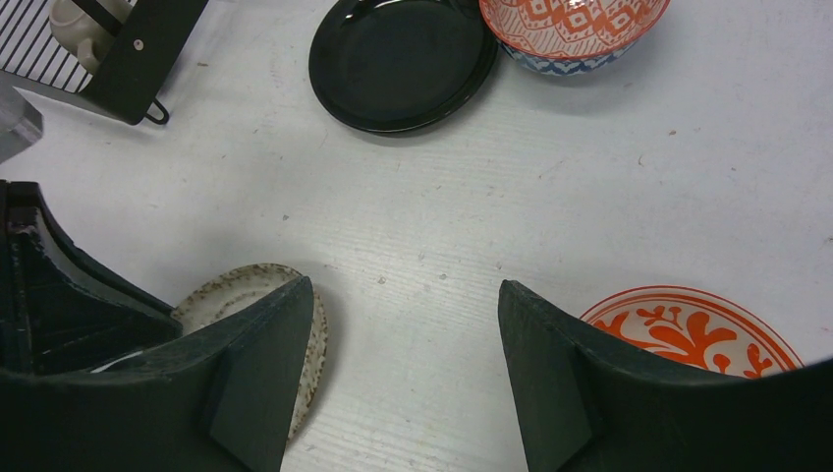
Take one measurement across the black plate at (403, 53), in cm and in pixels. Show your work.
True size ≈ 14.3 cm
Edges: (308, 66), (490, 66)
Size in the image = 490 - 308 = 182 px
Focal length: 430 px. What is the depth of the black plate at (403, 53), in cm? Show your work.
Depth = focal length * true size / size in the image = 430 * 14.3 / 182 = 33.8 cm
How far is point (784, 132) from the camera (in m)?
0.268
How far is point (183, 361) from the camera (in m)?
0.076
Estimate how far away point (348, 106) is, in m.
0.329
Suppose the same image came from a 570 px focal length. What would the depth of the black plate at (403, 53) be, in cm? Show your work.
Depth = focal length * true size / size in the image = 570 * 14.3 / 182 = 44.8 cm
